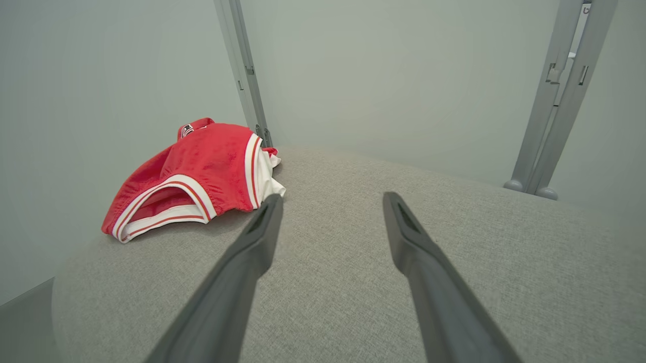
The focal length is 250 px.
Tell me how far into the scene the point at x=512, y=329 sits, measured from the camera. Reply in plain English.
Somewhere near 18.4 cm.

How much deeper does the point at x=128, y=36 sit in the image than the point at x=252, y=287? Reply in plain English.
62.0 cm.

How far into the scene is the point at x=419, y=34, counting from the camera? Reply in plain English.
59.6 cm from the camera.

